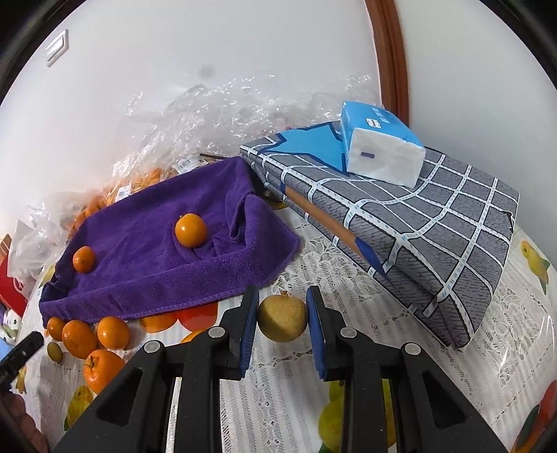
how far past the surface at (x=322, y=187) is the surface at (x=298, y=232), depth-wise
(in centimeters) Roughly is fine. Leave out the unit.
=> 4
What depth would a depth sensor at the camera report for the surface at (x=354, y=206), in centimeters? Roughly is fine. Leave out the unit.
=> 15
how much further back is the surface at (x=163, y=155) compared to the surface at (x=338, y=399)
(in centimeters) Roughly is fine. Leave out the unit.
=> 27
